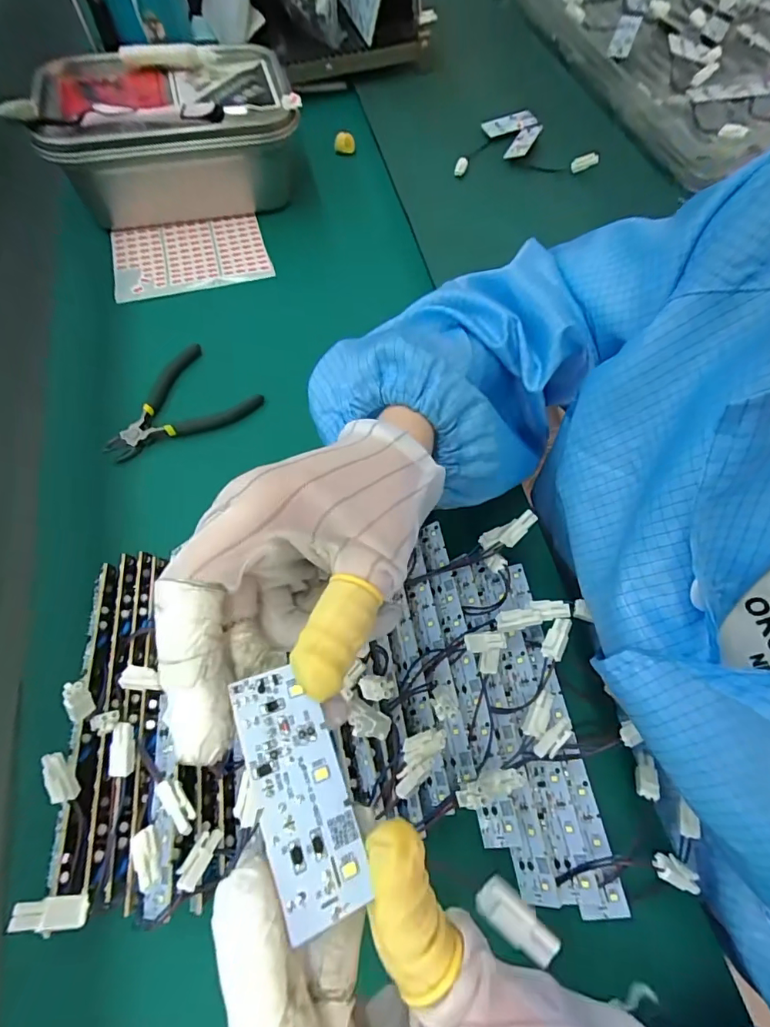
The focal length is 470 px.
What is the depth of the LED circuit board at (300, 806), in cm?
13.0
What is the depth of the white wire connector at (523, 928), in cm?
15.0
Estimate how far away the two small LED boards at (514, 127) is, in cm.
53.9
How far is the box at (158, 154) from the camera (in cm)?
48.3
